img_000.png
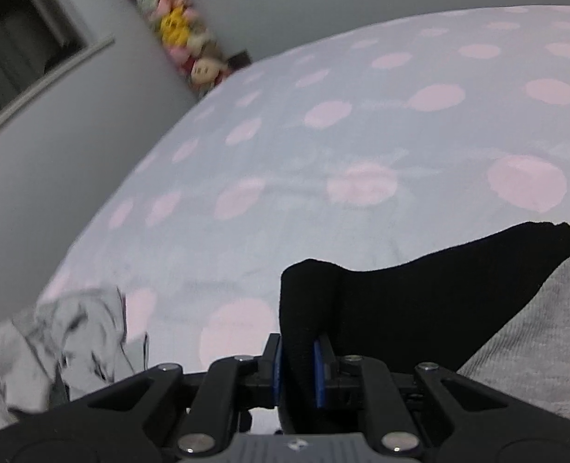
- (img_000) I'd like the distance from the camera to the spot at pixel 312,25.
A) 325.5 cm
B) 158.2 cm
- B)
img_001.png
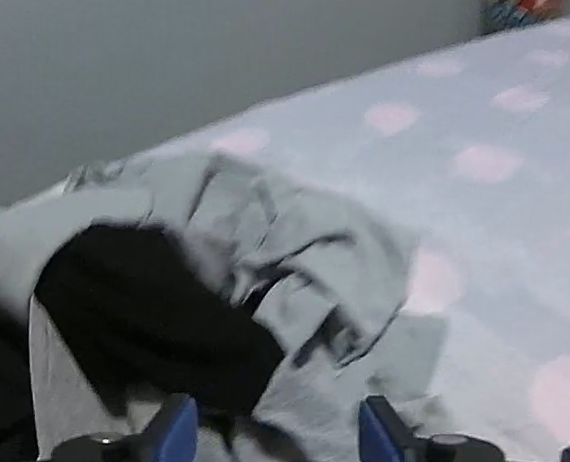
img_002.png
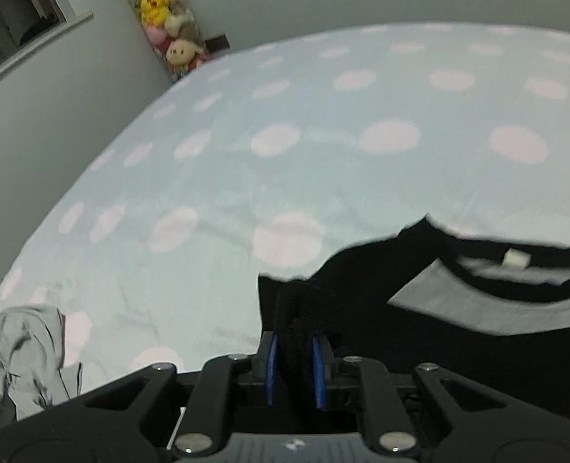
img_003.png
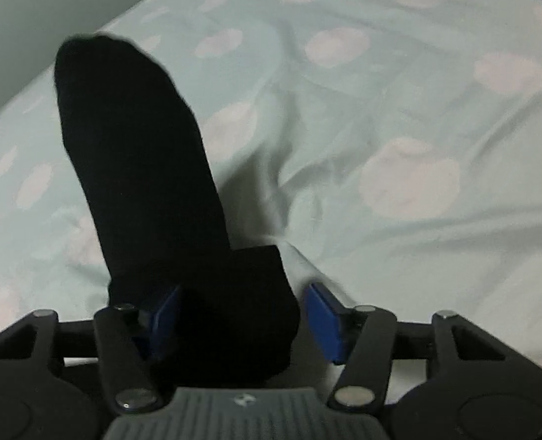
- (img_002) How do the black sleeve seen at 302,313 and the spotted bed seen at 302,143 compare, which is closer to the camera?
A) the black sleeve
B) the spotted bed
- A)
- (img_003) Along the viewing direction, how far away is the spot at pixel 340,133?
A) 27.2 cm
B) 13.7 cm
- A)
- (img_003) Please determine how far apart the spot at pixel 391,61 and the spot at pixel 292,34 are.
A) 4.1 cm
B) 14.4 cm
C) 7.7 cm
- B)
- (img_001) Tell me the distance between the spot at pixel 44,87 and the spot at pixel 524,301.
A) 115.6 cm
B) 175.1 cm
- A)
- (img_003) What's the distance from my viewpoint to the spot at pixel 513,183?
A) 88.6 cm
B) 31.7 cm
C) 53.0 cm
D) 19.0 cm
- D)
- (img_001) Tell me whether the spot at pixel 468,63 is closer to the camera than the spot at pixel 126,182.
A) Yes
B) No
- B)
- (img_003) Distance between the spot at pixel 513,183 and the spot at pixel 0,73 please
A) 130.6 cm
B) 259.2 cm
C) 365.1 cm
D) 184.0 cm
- D)
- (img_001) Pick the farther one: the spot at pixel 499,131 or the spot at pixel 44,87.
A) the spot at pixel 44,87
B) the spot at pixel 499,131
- A)
